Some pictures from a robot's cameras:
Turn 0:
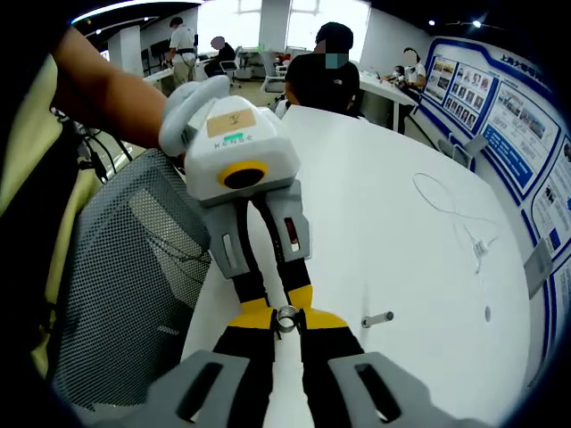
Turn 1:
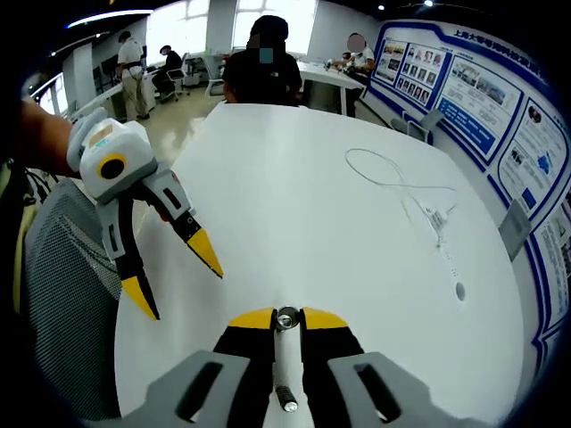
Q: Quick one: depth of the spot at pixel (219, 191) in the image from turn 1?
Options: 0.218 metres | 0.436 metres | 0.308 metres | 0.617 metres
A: 0.308 metres
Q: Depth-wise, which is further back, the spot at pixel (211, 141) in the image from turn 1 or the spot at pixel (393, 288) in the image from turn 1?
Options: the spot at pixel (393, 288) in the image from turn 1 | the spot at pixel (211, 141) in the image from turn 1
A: the spot at pixel (211, 141) in the image from turn 1
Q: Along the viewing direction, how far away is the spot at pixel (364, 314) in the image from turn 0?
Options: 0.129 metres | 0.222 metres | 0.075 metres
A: 0.222 metres
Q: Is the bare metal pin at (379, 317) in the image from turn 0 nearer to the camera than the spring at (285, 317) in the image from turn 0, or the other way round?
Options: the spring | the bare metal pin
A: the spring
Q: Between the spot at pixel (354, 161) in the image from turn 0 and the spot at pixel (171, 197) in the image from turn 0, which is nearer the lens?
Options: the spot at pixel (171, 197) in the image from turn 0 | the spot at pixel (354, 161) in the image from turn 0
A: the spot at pixel (171, 197) in the image from turn 0
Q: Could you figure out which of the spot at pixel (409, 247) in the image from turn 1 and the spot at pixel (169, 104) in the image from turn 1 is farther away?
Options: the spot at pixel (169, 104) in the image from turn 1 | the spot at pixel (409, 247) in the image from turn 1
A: the spot at pixel (169, 104) in the image from turn 1
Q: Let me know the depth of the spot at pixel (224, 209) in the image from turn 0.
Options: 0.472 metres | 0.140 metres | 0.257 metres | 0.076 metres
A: 0.140 metres
